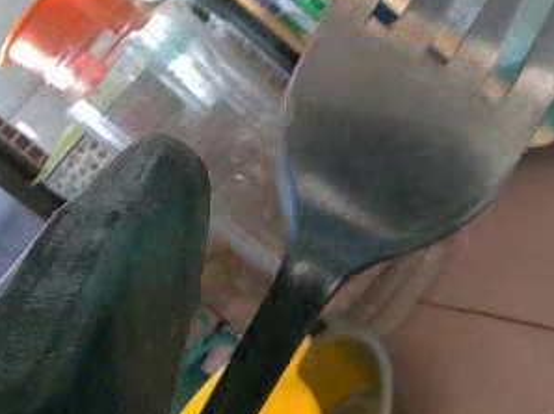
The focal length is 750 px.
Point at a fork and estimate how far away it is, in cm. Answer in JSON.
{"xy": [406, 134], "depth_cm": 11.2}
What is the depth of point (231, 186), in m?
0.396
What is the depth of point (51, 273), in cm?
6.8
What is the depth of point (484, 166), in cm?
11.1
